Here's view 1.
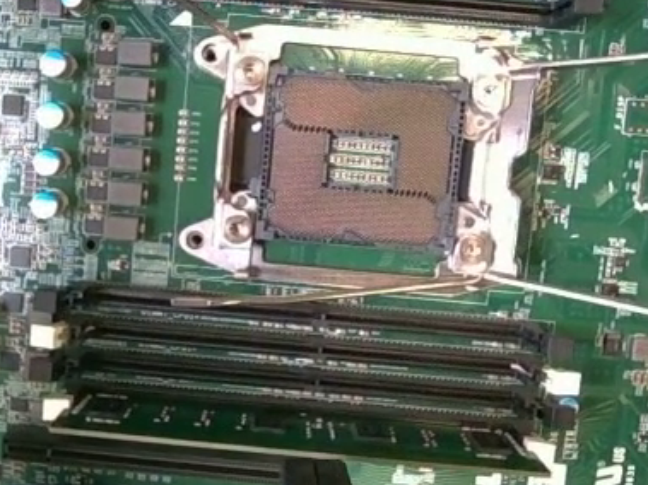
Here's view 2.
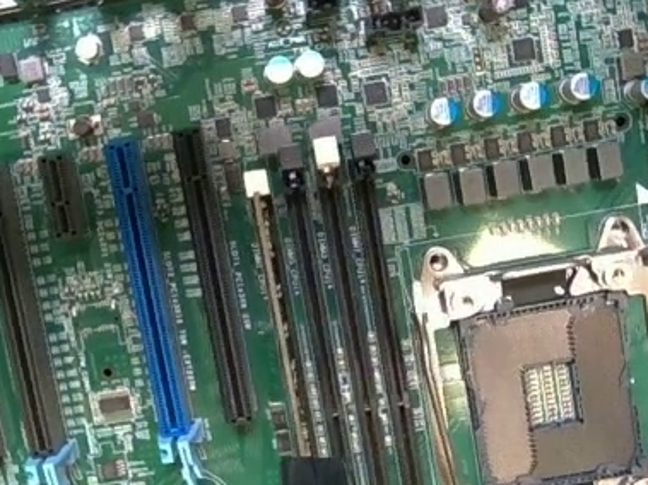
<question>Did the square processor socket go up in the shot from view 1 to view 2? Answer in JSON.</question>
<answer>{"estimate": "no"}</answer>
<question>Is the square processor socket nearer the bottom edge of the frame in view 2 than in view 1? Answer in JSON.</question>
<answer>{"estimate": "yes"}</answer>
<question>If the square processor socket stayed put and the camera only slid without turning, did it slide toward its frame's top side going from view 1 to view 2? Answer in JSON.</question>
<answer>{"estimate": "yes"}</answer>
